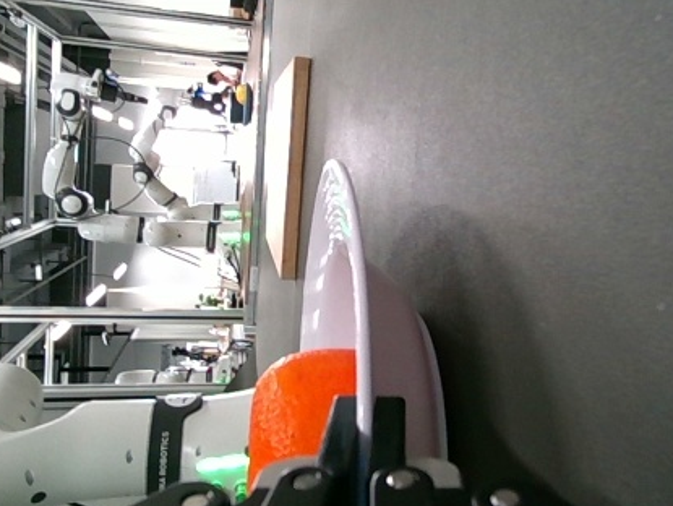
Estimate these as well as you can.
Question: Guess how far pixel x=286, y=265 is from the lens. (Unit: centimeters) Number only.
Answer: 68.4

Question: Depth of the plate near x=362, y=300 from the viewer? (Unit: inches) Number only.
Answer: 6.5

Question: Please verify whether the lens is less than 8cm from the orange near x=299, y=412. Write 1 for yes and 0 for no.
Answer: 0

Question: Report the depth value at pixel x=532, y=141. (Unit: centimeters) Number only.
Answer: 15.9

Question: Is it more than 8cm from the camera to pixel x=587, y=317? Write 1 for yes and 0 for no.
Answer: 1

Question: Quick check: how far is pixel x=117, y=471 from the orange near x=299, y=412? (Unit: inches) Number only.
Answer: 24.4

